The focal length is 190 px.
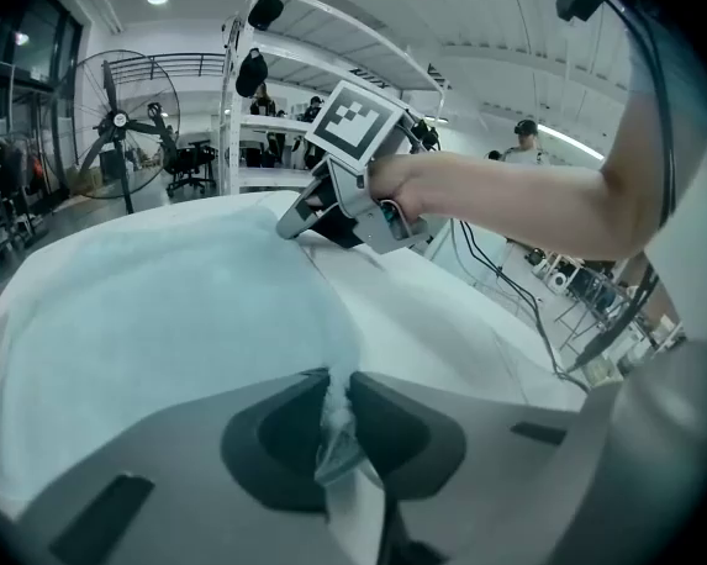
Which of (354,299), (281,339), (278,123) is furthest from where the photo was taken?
(278,123)

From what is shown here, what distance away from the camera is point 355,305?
17.9 centimetres

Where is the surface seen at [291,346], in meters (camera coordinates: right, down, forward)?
(-0.044, 0.046, 0.126)

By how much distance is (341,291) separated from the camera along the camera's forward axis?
0.189 metres

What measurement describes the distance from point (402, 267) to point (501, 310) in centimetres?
16.5

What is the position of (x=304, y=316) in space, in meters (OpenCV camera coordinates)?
(-0.040, 0.028, 0.147)

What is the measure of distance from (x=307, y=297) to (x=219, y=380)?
9.8 centimetres

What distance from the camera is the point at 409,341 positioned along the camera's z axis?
6.27 inches

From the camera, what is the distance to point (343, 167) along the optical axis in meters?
0.143

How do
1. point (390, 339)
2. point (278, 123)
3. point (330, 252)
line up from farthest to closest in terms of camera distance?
1. point (278, 123)
2. point (330, 252)
3. point (390, 339)

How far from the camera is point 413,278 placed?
248 millimetres

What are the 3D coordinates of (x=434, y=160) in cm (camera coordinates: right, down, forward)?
(7.4, -10.7, 14.3)

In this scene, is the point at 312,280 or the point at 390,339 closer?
the point at 390,339

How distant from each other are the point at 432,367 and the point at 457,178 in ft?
0.528

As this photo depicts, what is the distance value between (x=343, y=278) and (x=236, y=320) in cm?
11.9

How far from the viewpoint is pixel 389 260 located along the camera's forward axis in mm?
269

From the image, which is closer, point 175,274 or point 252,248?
point 175,274

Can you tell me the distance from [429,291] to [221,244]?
0.889 feet

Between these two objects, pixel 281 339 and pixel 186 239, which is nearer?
pixel 281 339

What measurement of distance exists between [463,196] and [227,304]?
0.222m

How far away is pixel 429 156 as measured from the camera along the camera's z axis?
145mm

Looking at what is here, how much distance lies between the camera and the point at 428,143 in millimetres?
1630

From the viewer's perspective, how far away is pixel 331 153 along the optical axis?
14.0cm
